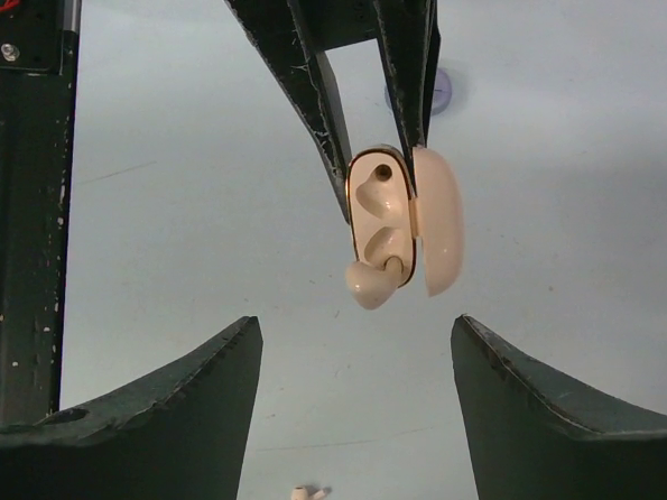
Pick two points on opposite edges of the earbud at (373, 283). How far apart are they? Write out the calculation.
Physical size ≈ 1.9 cm
Endpoints: (349, 287), (400, 280)
Size in pixels = √((400 - 349)² + (287 - 280)²) = 51 px
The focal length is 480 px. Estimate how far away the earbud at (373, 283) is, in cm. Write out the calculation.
Distance from the camera = focal length · physical size / size in pixels = 480 · 1.9 / 51 = 17.9 cm
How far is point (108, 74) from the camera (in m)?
0.439
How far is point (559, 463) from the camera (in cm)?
7.2
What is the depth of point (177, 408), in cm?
8.1
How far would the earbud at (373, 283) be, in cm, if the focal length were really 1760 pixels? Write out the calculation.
Distance from the camera = focal length · physical size / size in pixels = 1760 · 1.9 / 51 = 65.6 cm
